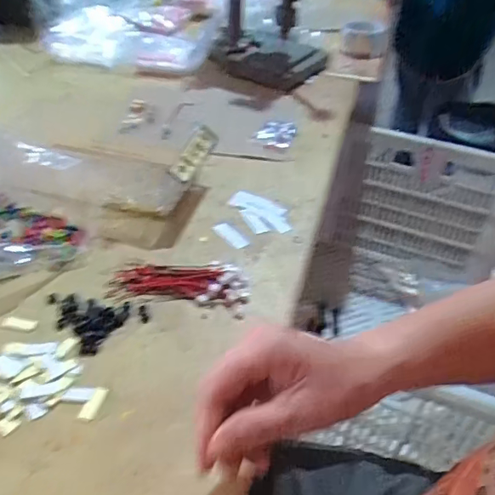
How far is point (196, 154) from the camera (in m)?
0.565
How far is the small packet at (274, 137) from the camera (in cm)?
73.4
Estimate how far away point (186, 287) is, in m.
0.474
